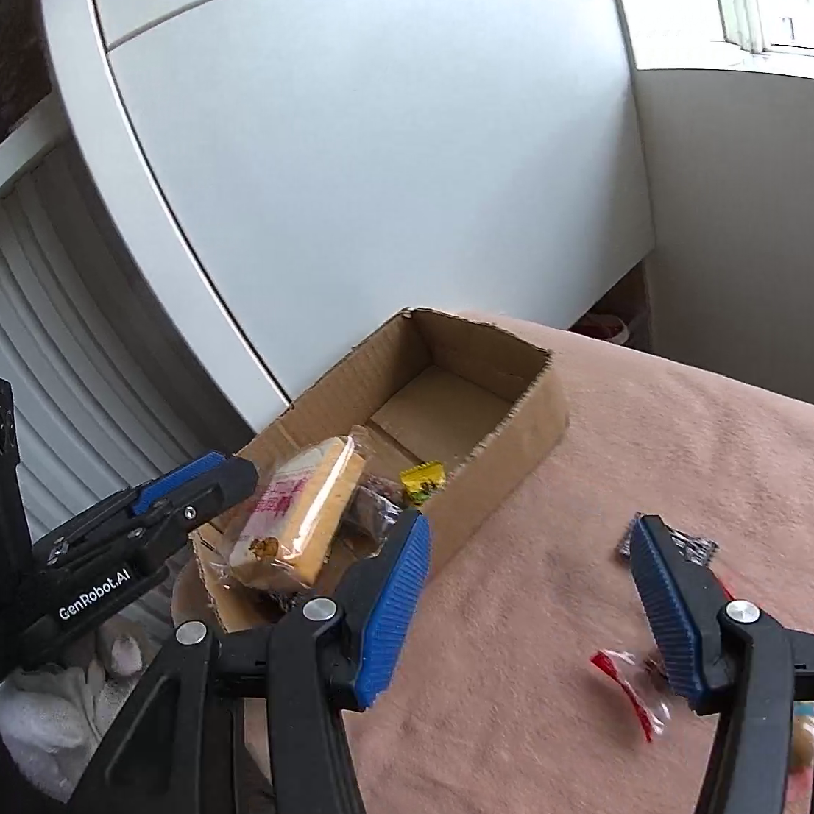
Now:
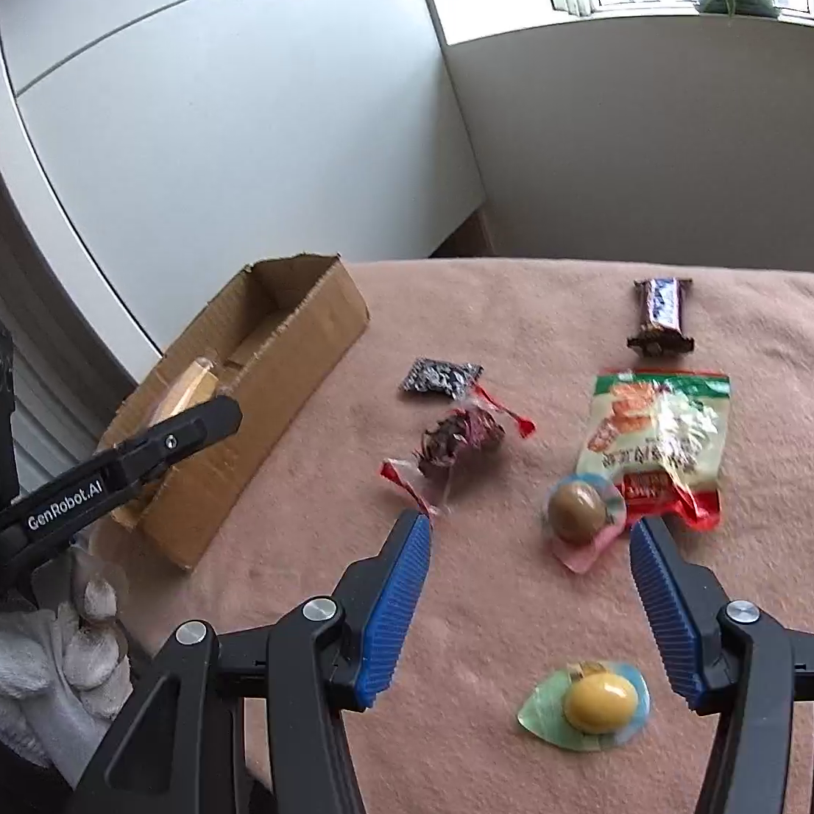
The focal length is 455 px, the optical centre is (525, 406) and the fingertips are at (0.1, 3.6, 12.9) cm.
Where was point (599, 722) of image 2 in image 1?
out of view
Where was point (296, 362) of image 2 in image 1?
[486, 485]
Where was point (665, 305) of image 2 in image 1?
out of view
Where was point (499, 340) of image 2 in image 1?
[734, 507]
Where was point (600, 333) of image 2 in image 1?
out of view
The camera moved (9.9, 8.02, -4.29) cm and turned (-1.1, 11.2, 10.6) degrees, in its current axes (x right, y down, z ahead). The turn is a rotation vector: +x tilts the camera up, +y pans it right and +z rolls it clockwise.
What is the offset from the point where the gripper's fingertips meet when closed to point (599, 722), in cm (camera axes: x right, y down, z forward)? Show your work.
Same point in image 1: out of view, so can't triangulate
Depth by eye: about 13.9 cm
Right of the camera: about 2.8 cm
Down from the camera: about 11.9 cm
From the fingertips = (right, down, depth) - fingertips = (2.8, 11.9, 13.9) - (0.1, 3.6, 12.9) = (2.7, 8.3, 1.0) cm
Between the fingers? no
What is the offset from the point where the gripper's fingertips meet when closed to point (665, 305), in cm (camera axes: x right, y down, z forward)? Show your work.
Same point in image 1: out of view, so can't triangulate
Depth by eye: about 26.4 cm
Right of the camera: about 8.6 cm
Down from the camera: about -6.2 cm
From the fingertips = (right, down, depth) - fingertips = (8.6, -6.2, 26.4) - (0.1, 3.6, 12.9) = (8.5, -9.8, 13.5) cm
Between the fingers? no
